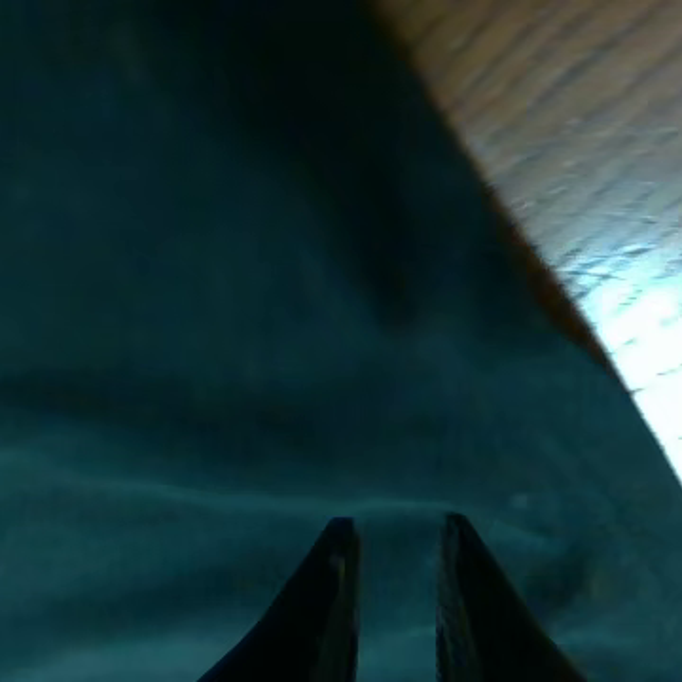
The gripper's remaining advance to be level with the dark fabric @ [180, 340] is thirty-eight millimetres.
The TCP must translate sideways to align with the dark fabric, by forty-three millimetres to the left.
For the jaws to point directly at the dark fabric, the camera frame direction is up.
